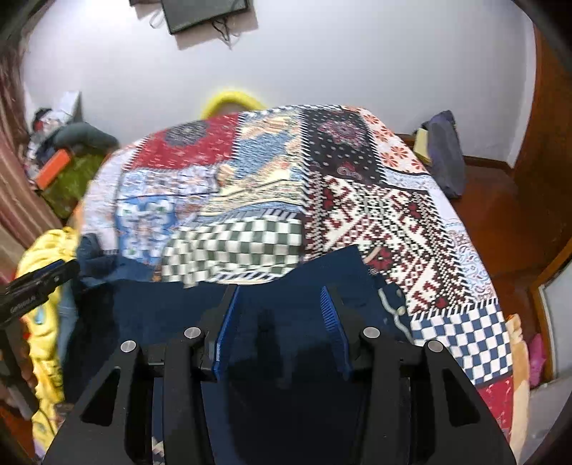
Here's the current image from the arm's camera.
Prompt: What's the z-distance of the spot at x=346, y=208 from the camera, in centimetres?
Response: 30.0 cm

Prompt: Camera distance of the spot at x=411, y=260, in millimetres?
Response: 250 mm

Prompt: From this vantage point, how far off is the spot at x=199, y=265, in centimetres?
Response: 26.5 cm

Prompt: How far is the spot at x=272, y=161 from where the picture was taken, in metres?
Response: 0.327 m

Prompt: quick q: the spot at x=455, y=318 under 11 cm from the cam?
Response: no

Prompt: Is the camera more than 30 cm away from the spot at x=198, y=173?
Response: yes

